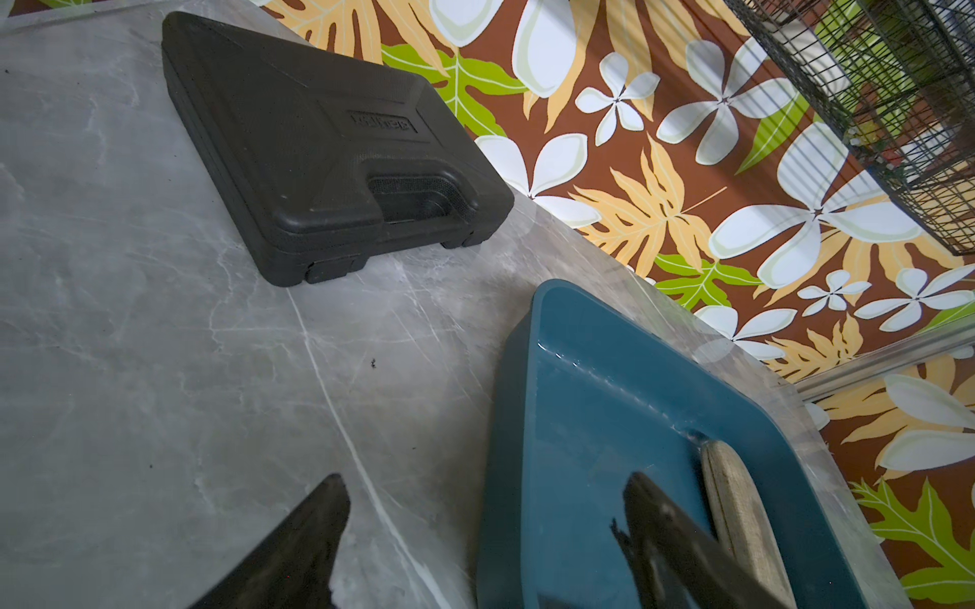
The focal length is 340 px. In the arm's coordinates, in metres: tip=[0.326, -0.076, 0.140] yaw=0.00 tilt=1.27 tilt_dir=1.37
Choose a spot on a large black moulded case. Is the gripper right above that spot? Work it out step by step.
Large black moulded case: at (350, 172)
Going straight down, the gripper lands at: (350, 560)
Gap right in the image ≈ -0.072 m
Gap up in the image ≈ 0.190 m
Image right, in the arm's axes = (cos(yaw), sin(yaw)) = (cos(0.00), sin(0.00)) = (1.000, 0.000)
Image up, in the arm's axes = (-sin(yaw), cos(yaw)) = (0.000, 1.000)
Move = gap right × image right + gap up × image up = -0.072 × (1.000, 0.000) + 0.190 × (0.000, 1.000) = (-0.072, 0.190) m
Target = tip + move = (0.326, -0.076) + (-0.072, 0.190) = (0.254, 0.114) m
Length of the move = √((-0.072)² + 0.190²) = 0.203 m
Lined up (within 0.02 m)? 0.203 ≥ 0.02, so no
